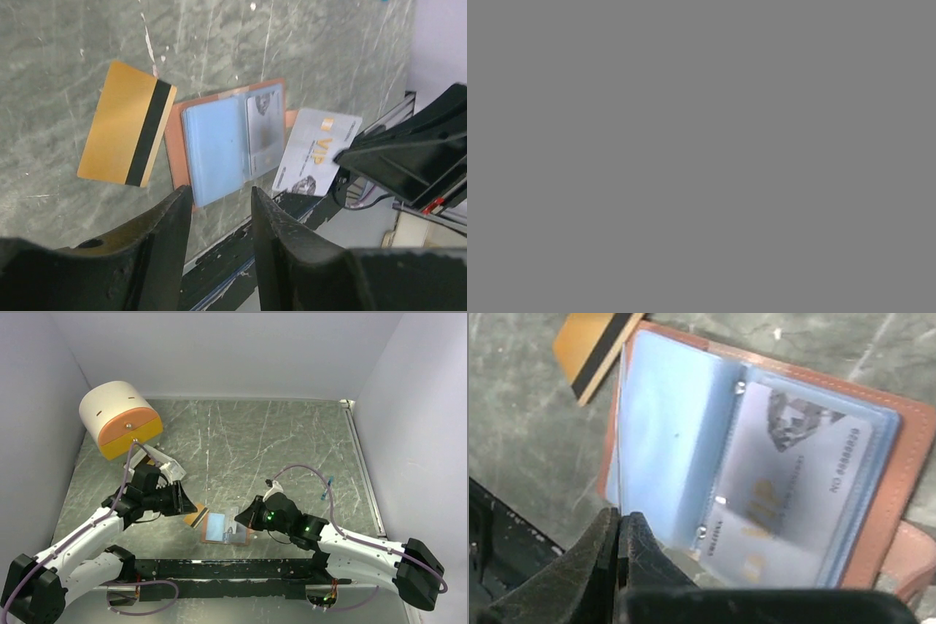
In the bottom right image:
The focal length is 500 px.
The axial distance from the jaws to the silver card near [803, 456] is 1.5 inches.
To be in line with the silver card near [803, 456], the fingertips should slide 2.5 inches to the right.
